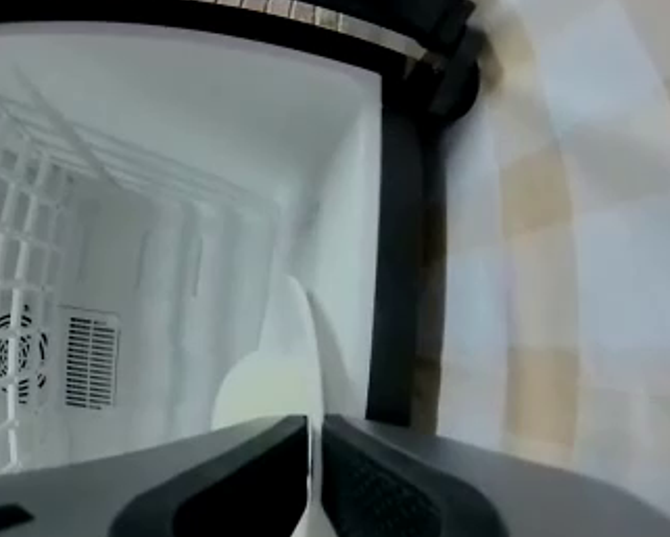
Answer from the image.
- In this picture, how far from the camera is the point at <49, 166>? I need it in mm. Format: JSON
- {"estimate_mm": 189}
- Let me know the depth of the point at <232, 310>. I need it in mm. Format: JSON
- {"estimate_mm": 298}
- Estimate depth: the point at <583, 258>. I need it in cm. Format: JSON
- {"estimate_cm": 9.9}
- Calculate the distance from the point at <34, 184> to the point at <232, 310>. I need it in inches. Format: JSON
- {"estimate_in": 8.1}
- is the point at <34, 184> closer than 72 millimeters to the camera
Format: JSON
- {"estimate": false}
